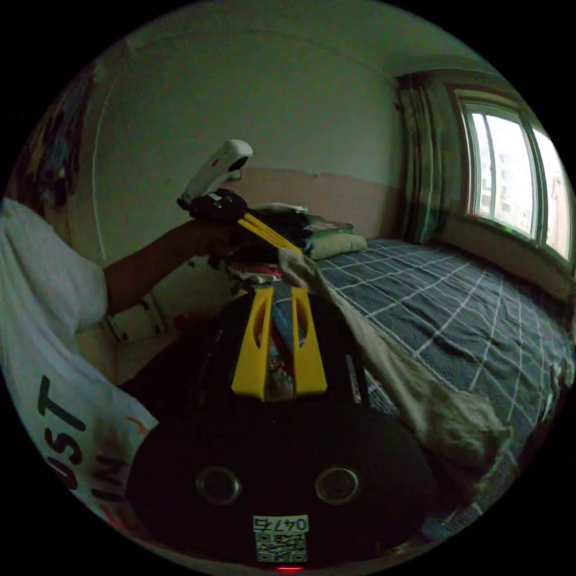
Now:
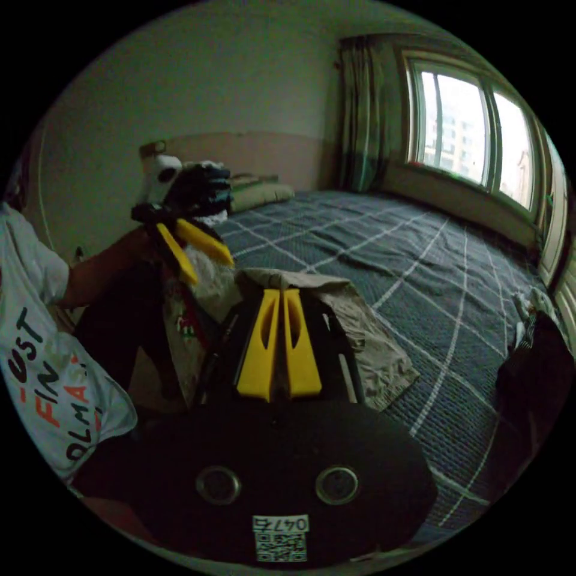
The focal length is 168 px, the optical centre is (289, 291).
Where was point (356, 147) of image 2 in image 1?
[420, 196]
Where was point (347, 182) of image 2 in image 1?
[409, 231]
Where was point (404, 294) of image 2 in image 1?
[483, 380]
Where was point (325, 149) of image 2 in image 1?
[390, 196]
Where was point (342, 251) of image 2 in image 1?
[437, 333]
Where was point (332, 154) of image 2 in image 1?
[396, 201]
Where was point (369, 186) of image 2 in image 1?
[429, 238]
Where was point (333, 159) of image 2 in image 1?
[396, 206]
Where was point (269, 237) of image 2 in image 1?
[368, 308]
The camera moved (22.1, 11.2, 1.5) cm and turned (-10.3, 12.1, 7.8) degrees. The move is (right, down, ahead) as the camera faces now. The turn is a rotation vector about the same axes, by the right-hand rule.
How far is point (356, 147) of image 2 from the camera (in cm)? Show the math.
In image 1: (420, 196)
Lens distortion: too large to triangulate
Depth ≈ 125.5 cm
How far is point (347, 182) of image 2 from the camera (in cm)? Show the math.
In image 1: (409, 231)
Lens distortion: too large to triangulate
Depth ≈ 152.4 cm
